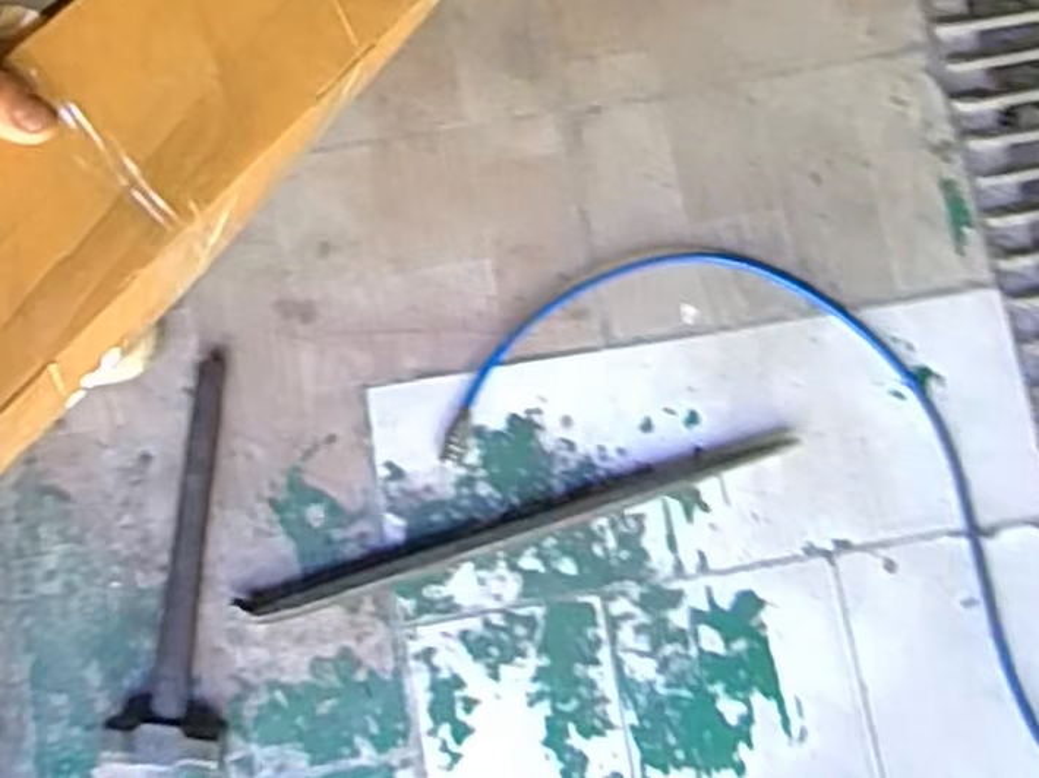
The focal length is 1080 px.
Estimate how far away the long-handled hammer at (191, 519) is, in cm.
102.0
